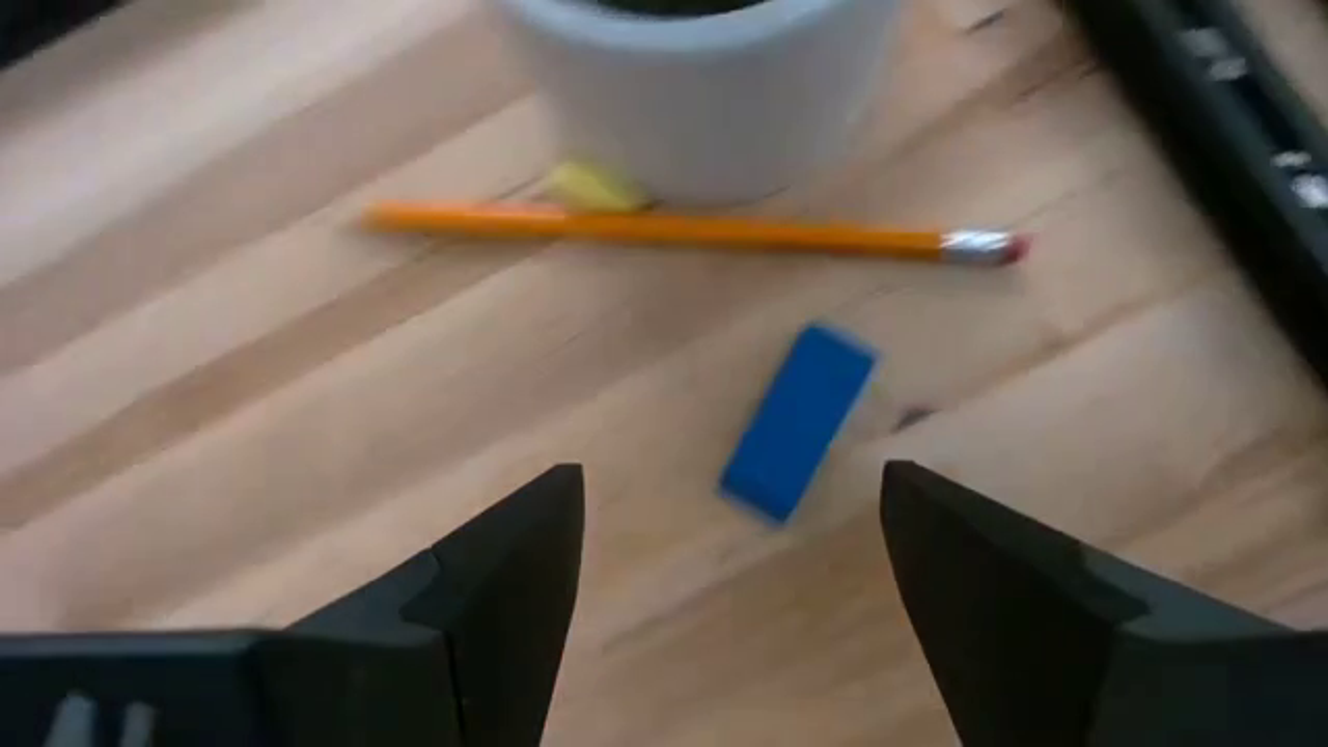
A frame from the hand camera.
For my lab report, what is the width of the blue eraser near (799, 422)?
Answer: About 2 cm
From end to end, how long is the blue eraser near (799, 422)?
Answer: About 5 cm
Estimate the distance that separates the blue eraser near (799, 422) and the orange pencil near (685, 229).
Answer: About 6 cm
